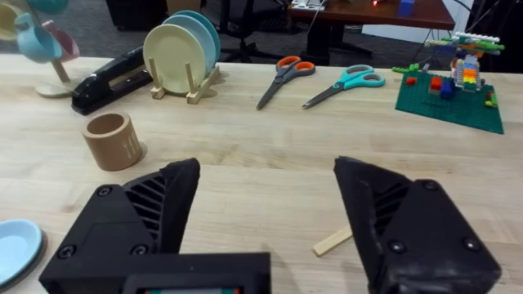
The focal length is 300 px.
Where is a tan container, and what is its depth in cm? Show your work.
Location: (117, 139)
Edges: (100, 113), (125, 168)
Apparent size = sqrt((125 - 100)^2 + (168 - 113)^2) = 60 px
True size ≈ 8.0 cm
Distance from the camera = focal length * true size / apparent size = 300 * 8.0 / 60 = 40.0 cm
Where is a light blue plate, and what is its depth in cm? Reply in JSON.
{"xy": [182, 20], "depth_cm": 51.3}
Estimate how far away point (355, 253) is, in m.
0.31
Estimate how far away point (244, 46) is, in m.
2.38
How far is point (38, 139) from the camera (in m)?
0.45
